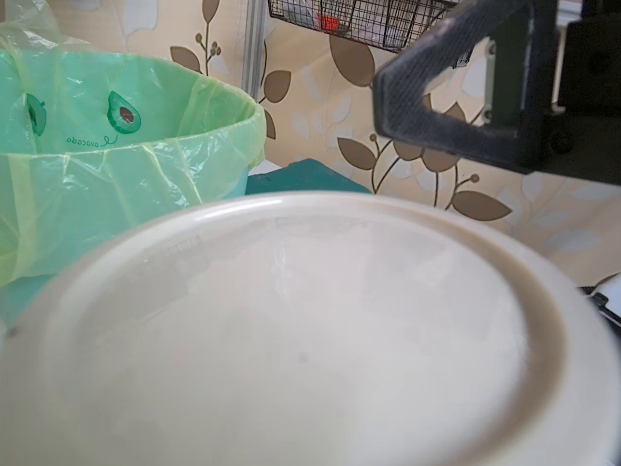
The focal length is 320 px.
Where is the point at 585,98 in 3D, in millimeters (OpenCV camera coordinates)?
(100, -46, 114)

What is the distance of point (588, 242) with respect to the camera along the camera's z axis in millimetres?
602

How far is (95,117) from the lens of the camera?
339 mm

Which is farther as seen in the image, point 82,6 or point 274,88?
point 274,88

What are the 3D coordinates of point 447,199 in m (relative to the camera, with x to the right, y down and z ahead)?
(0.300, -0.070, 0.705)

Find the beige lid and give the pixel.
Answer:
[299,325]

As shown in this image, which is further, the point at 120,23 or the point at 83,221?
the point at 120,23

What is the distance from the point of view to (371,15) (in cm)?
54.4

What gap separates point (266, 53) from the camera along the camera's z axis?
0.80 metres

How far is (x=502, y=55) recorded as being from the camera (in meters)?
0.11

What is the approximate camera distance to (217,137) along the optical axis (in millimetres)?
217

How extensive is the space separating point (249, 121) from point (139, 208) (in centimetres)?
10.5

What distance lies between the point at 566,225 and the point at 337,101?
524 mm

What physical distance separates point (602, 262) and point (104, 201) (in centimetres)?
78.3

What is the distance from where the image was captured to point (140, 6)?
0.54 m

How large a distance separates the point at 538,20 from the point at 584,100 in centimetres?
3.4

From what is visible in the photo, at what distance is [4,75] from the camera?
0.27 m

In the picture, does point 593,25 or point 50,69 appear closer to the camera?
point 593,25
